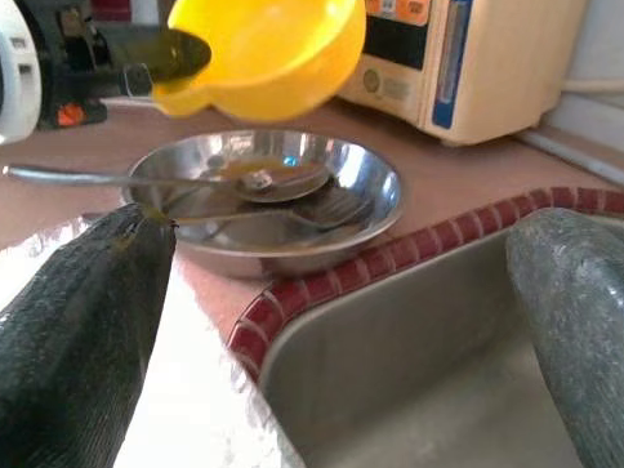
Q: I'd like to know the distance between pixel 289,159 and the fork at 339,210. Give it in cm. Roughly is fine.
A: 6
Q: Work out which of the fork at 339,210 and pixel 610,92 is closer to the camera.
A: fork at 339,210
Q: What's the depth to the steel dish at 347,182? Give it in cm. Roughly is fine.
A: 34
